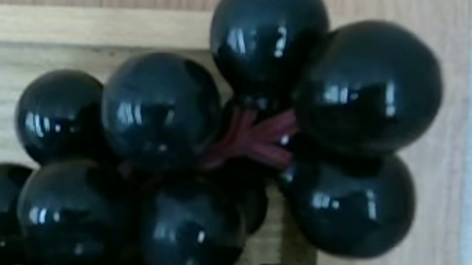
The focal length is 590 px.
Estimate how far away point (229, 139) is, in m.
0.10
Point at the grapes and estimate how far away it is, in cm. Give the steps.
Position in the image: (175, 201)
Edges: (142, 231), (245, 231)
Size in the image = 245 - 142 = 103 px
True size ~ 1.8 cm
Depth = focal length * true size / size in the image = 590 * 1.8 / 103 = 10.3 cm
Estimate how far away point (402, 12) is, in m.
0.14
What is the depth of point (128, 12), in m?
0.13
